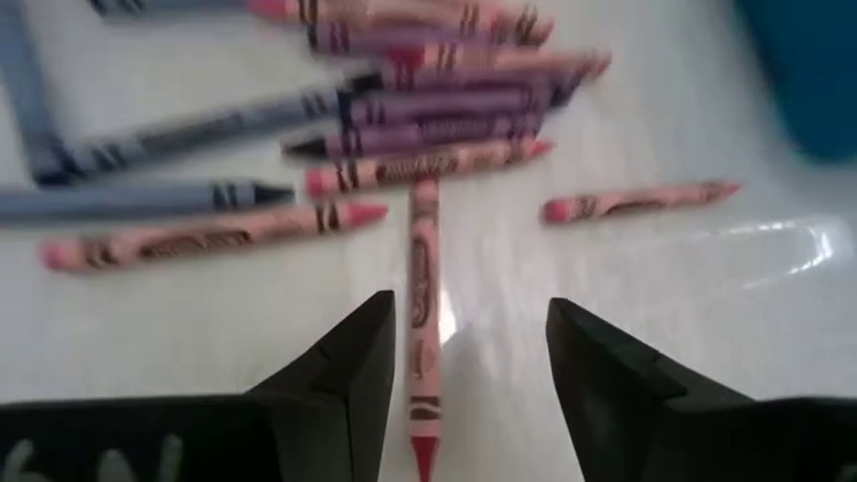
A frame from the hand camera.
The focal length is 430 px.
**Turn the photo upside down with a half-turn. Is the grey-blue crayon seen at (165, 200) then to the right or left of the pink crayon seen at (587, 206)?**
Right.

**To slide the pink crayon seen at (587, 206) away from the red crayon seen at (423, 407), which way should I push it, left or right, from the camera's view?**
Right.

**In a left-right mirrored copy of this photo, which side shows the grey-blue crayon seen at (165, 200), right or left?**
Right.

